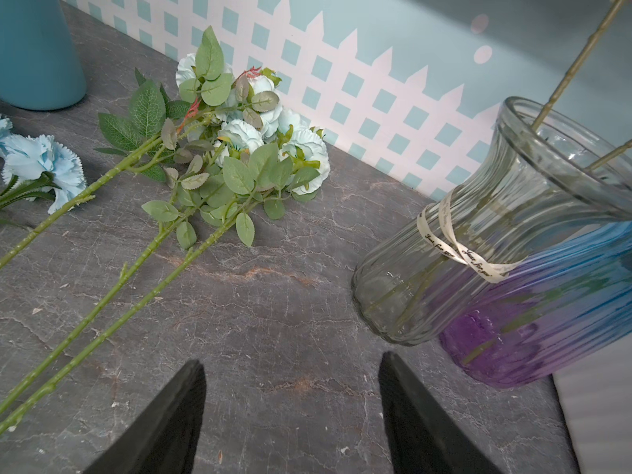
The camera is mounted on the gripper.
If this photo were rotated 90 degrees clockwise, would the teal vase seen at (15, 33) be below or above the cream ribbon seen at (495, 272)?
above
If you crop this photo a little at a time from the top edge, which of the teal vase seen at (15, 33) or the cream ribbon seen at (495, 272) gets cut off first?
the teal vase
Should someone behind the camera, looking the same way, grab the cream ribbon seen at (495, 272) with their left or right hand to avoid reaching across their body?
right
